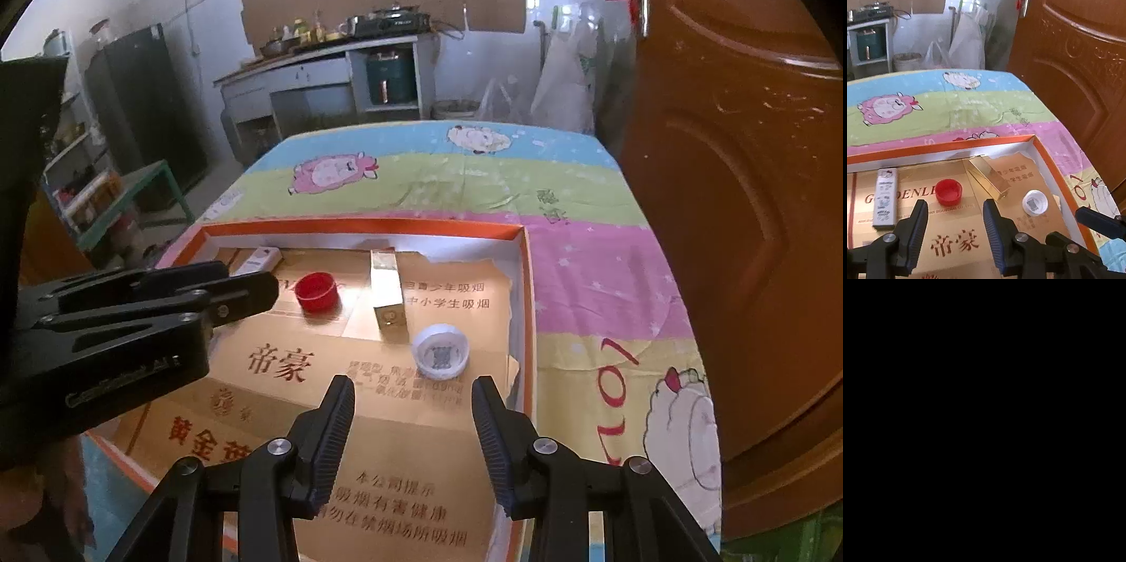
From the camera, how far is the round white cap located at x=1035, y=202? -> approximately 193 mm
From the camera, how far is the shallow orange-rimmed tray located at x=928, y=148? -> approximately 204 mm
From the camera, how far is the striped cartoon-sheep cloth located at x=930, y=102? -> approximately 329 mm
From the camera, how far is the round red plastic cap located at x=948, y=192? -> approximately 187 mm
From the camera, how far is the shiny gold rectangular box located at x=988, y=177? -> approximately 200 mm
